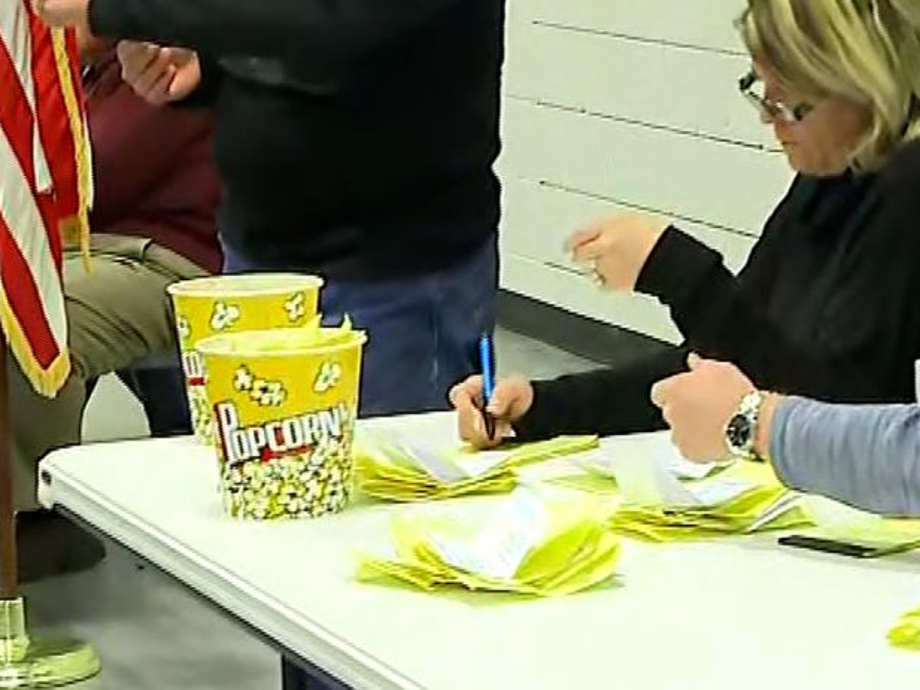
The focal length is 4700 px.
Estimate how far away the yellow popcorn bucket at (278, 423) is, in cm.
452.7
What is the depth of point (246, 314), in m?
4.66
